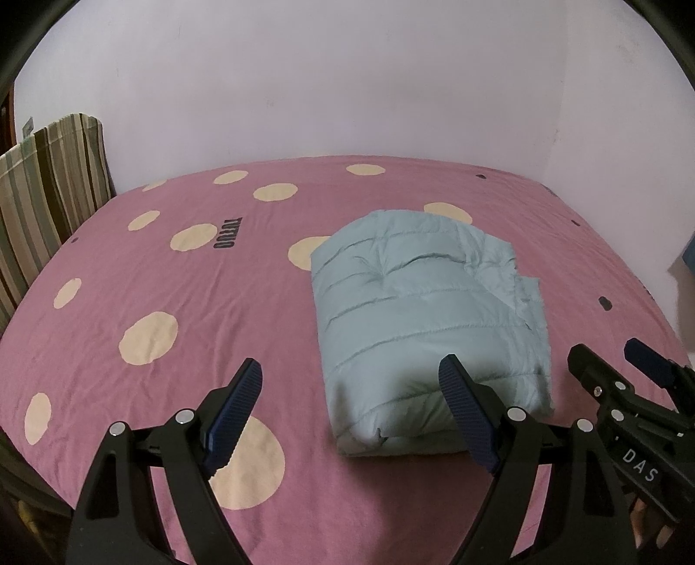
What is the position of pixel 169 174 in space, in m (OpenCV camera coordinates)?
(-0.668, -0.431, 0.739)

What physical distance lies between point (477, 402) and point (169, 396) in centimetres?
28.2

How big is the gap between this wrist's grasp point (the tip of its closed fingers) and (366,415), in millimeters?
55

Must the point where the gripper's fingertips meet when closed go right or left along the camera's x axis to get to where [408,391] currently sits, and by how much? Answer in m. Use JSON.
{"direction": "right", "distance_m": 0.037}

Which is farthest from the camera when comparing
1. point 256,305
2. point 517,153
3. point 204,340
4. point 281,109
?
point 517,153

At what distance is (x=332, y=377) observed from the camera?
7.87 inches

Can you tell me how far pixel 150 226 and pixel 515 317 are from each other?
2.314 feet

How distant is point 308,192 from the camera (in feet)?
1.843

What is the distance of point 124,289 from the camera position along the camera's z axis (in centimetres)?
33.5

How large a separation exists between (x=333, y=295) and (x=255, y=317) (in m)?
0.113

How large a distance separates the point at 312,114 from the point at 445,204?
0.494 meters

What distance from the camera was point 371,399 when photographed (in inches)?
6.53

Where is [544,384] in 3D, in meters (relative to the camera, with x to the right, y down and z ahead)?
(0.160, 0.076, 0.172)

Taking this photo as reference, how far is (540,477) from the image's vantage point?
157 mm

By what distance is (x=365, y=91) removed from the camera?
2.074ft

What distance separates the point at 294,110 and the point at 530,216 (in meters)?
0.731

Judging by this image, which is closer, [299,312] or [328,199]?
[299,312]

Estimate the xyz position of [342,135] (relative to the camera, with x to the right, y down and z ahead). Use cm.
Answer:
(-3.0, -48.7, 73.1)

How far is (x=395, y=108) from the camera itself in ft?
2.204

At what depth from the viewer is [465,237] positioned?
0.291 metres

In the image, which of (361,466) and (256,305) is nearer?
(361,466)

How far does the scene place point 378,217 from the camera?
307 mm

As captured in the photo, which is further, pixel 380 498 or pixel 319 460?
pixel 319 460

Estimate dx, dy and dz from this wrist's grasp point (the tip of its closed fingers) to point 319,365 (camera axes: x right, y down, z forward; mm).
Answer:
(-33, 39, 132)

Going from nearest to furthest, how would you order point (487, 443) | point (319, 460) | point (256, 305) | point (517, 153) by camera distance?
point (487, 443)
point (319, 460)
point (256, 305)
point (517, 153)

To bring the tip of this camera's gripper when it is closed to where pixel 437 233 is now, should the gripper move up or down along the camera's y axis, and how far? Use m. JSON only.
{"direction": "up", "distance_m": 0.101}

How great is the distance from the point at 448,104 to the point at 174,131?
91.2cm
